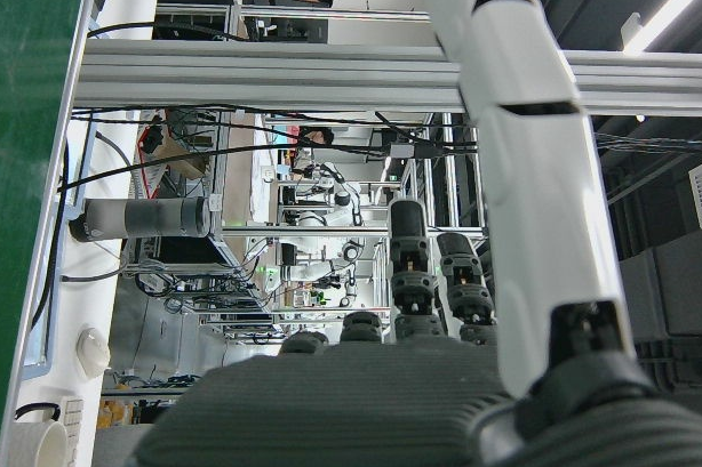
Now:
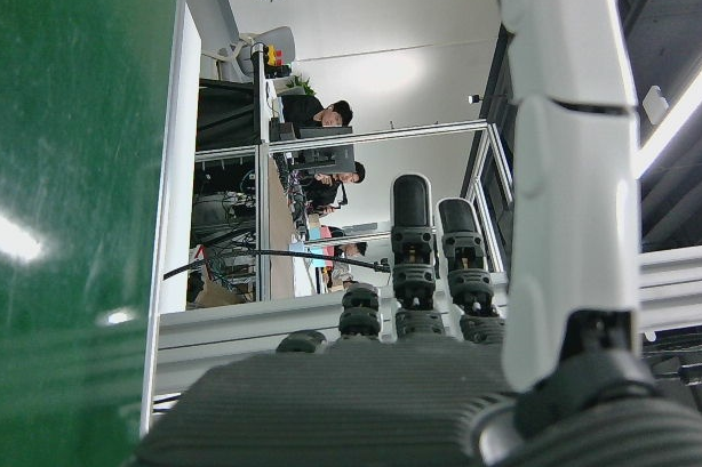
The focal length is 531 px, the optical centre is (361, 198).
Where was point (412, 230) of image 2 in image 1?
moved
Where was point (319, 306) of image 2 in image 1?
[241, 50]
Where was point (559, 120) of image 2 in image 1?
moved
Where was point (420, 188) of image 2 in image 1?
moved
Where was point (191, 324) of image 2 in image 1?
[128, 49]
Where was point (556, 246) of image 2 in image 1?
moved
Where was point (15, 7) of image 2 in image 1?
out of view
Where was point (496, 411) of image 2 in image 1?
on the gripper
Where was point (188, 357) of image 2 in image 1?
[123, 73]
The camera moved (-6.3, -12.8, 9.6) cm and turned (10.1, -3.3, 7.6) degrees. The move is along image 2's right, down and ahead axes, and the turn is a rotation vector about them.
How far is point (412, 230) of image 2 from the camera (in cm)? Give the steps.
In image 1: it moved, so can't triangulate
Estimated depth ≈ 24.9 cm
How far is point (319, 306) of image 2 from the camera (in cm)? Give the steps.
In image 1: (241, 50)
Lens distortion: small
Corrected for the turn = (241, 50) rotated by (-10.1, 3.3, -7.6) degrees = (264, 162)
Parallax in y = 162 - 306 = -144 px
Pixels from centre = 162 - 198 = -36 px
Depth = (focal length × move down - pixels from centre × move ahead) / parallax = (531 × (-12.8) - (-36) × 9.6) / (-144) = (-6796.8 - (-345.6)) / (-144) = -6451.2 / (-144) = 44.8 cm
